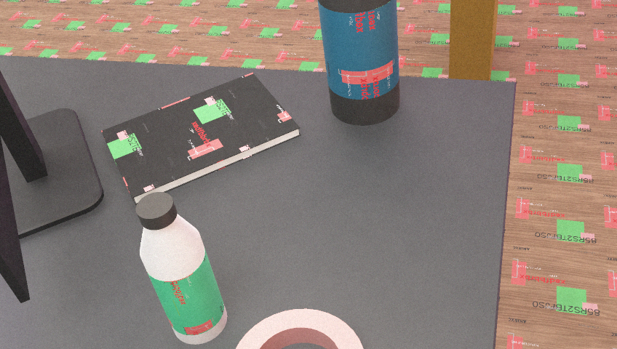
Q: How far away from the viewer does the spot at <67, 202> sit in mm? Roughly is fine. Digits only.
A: 769
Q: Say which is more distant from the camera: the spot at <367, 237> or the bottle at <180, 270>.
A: spot at <367, 237>
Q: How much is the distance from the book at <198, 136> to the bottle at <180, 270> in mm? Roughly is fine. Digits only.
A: 306
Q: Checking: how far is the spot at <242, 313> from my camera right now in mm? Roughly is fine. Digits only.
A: 638
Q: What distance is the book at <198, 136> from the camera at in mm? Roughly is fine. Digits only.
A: 826
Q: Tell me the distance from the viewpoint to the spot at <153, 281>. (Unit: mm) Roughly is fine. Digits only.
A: 565
